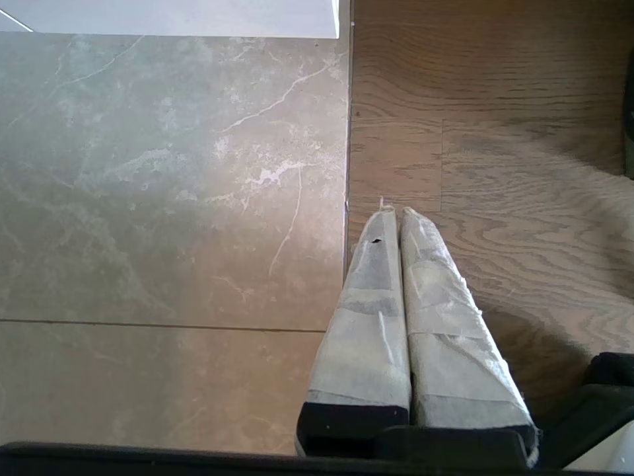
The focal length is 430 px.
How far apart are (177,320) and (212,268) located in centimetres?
8.3

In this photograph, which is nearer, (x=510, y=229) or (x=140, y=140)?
(x=510, y=229)

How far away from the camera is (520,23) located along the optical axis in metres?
0.565

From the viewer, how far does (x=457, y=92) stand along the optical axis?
0.572 metres

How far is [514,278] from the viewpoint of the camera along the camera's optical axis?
55.5cm

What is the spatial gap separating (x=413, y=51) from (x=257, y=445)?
0.568 m

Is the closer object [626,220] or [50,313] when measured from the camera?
[626,220]

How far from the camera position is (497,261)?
0.558m

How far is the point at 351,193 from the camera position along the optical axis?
0.581 metres

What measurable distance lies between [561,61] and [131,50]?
1.925 ft

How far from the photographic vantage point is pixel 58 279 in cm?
60.4

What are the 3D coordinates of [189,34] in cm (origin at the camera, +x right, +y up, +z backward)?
(-14.0, 22.9, -49.9)

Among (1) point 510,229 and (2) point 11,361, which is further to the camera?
(2) point 11,361

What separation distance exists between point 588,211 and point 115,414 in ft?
2.268

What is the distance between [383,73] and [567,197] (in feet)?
0.992

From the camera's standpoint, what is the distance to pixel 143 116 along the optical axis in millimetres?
604

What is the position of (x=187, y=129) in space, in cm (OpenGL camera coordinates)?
(-17.0, 14.5, -59.8)

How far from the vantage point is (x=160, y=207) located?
1.950ft

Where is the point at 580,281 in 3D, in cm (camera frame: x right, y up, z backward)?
(35.9, -5.9, -54.6)

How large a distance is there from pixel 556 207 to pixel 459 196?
13.2 centimetres

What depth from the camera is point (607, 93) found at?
1.801 feet
